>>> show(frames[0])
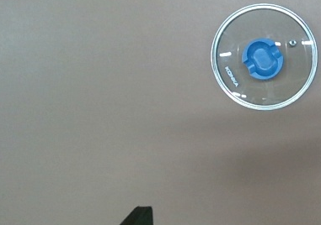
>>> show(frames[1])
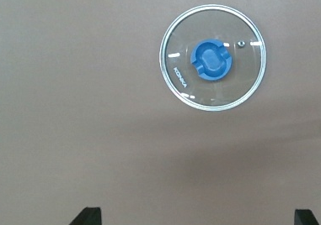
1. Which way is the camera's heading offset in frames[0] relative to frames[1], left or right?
left
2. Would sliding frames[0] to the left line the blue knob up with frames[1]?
yes
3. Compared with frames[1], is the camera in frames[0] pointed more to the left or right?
left
